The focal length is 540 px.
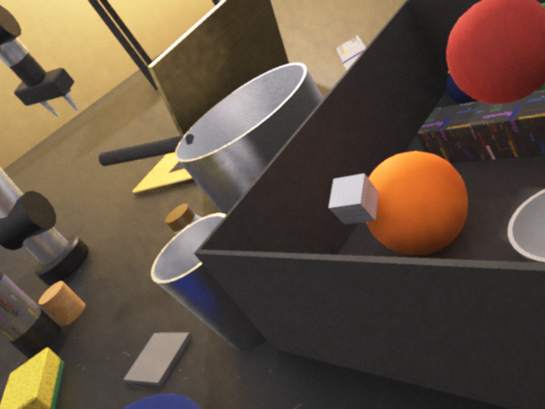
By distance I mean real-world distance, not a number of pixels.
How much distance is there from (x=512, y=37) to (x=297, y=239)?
23.2cm

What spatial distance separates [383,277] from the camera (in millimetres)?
293

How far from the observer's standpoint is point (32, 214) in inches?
34.77

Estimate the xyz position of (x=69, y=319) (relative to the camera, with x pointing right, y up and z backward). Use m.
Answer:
(-0.292, -0.166, -0.761)

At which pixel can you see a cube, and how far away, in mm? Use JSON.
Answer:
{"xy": [354, 199], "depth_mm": 395}

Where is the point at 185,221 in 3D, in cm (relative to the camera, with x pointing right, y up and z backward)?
(-9.1, -1.7, -55.8)

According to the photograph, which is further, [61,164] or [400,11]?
[61,164]

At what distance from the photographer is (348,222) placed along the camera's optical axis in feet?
1.373

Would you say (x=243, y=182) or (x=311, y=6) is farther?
(x=311, y=6)

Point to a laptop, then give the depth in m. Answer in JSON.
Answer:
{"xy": [212, 72], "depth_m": 0.892}

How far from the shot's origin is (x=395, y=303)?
1.002ft

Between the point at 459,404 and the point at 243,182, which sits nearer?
the point at 459,404

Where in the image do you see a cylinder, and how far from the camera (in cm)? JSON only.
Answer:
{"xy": [62, 303], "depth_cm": 75.2}

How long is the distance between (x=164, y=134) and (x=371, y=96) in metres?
0.862

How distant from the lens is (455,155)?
0.525 metres

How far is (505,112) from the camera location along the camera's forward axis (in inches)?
18.72

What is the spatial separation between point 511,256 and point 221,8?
2.181 ft

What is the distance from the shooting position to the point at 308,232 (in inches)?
19.62

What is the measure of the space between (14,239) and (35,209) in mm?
62

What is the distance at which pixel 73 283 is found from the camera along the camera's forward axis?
2.897 ft
